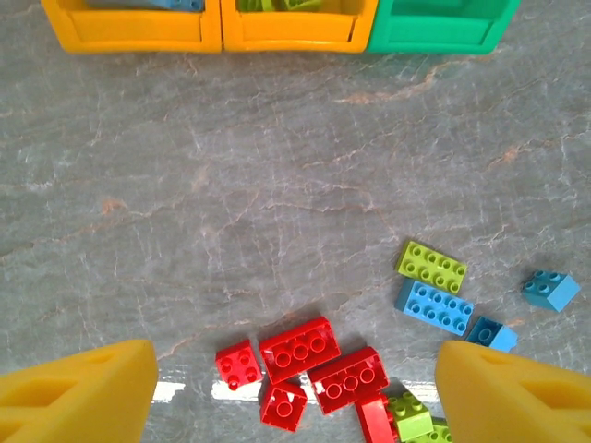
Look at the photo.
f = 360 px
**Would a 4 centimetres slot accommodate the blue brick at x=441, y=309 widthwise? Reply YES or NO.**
YES

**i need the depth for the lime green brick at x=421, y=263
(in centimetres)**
33.7 centimetres

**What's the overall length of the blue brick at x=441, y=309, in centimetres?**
6.7 centimetres

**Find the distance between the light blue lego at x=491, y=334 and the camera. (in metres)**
0.333 metres

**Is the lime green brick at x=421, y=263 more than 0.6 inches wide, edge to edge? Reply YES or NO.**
YES

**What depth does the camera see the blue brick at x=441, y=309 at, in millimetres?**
330 millimetres

